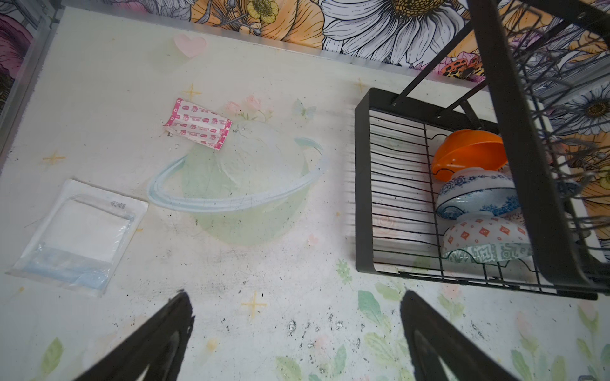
Input: How far is the point at (347,135) from me, looking through this camera in m? Answer in a sentence.
Output: The distance from the camera to the point at (347,135) is 0.409 meters.
Input: The point at (127,111) or the point at (525,303), farther from camera? Answer in a sentence.
Output: As for the point at (127,111) and the point at (525,303), the farther away is the point at (525,303).
Input: Estimate how far the point at (525,303) lies from the point at (347,135) in the physical scene. In m, please. Answer in a sentence.
Output: The estimated distance from the point at (525,303) to the point at (347,135) is 0.439 meters.
